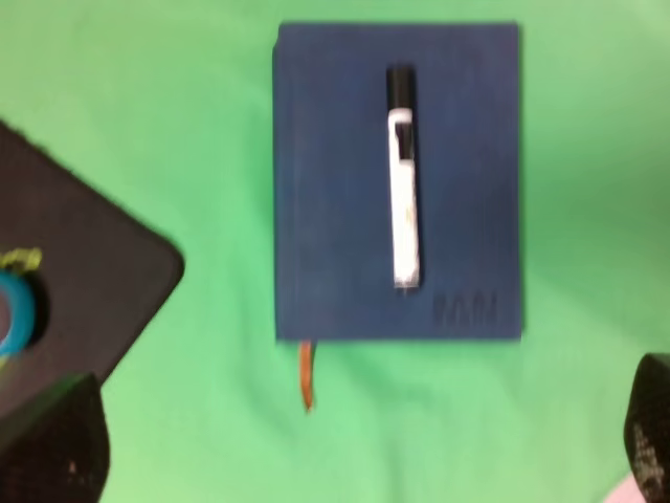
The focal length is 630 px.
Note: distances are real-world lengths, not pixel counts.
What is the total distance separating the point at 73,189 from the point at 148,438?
169mm

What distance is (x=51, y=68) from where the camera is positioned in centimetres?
42.2

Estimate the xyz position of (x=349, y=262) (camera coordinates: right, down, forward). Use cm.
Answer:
(1.0, 0.9, 40.7)

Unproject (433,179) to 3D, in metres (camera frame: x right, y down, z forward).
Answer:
(0.065, -0.045, 0.414)

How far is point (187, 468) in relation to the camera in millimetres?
415

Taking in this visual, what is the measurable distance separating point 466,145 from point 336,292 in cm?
12.8

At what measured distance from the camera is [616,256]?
1.400 feet

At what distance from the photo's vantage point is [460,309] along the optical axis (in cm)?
41.2

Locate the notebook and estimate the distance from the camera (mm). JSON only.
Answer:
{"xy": [335, 183], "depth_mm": 408}

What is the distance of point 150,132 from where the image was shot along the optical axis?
42.2 cm

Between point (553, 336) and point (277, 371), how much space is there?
0.601 ft

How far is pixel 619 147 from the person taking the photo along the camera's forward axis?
0.430m

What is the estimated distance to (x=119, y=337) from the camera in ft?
1.364

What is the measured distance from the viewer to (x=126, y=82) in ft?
1.388

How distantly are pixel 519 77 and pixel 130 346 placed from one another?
31.3 centimetres

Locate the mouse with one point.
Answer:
(16, 308)
